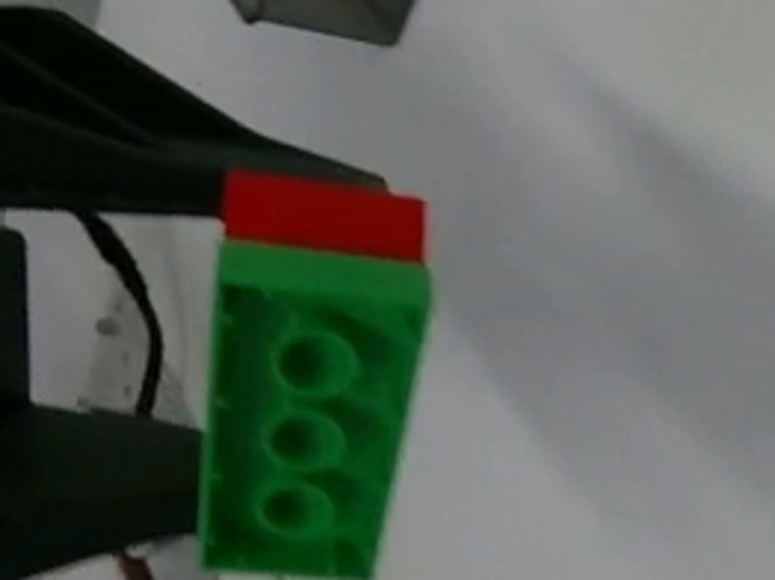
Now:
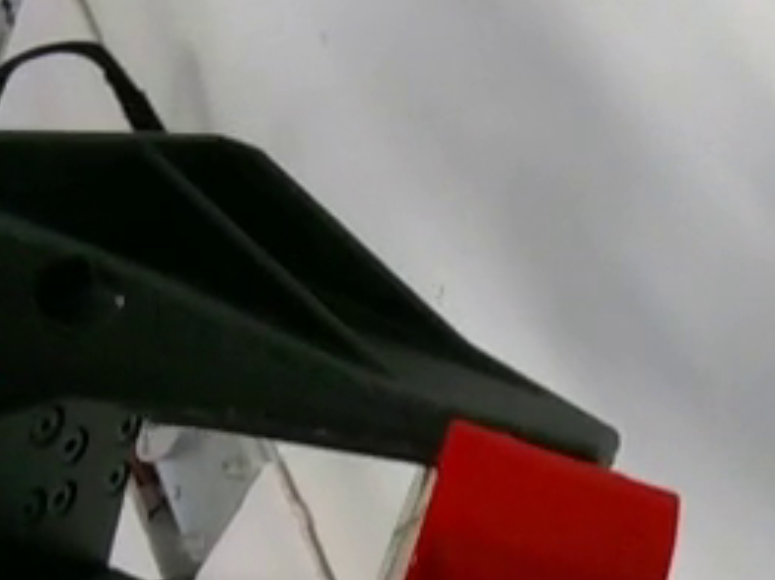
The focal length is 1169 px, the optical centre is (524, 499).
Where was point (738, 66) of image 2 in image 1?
[573, 80]
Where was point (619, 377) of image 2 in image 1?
[516, 367]
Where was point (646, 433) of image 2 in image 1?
[543, 410]
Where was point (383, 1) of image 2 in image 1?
[300, 105]
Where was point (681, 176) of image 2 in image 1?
[543, 182]
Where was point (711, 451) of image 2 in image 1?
[596, 410]
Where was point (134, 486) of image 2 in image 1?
out of view
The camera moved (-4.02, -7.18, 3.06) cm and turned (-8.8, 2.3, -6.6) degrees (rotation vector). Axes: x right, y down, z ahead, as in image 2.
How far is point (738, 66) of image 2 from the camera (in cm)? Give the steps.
In image 1: (573, 80)
Lens distortion: small
Without the rotation = (573, 80) rotated by (8.8, -2.3, 6.6) degrees = (590, -128)
Disparity in y = -128 - 66 = -194 px
Pixels from centre = -128 - 499 = -627 px
Depth = (focal length · move down - pixels from centre · move ahead) / disparity = (1169 · (-7.18) - (-627) · 3.06) / (-194) = (-8393.42 - (-1918.62)) / (-194) = -6474.8 / (-194) = 33.4 cm
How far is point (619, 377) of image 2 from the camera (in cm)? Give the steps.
In image 1: (516, 367)
Lens distortion: small
Without the rotation = (516, 367) rotated by (8.8, -2.3, 6.6) degrees = (494, 178)
Disparity in y = 178 - 377 = -199 px
Pixels from centre = 178 - 499 = -321 px
Depth = (focal length · move down - pixels from centre · move ahead) / disparity = (1169 · (-7.18) - (-321) · 3.06) / (-199) = (-8393.42 - (-982.26)) / (-199) = -7411.16 / (-199) = 37.2 cm
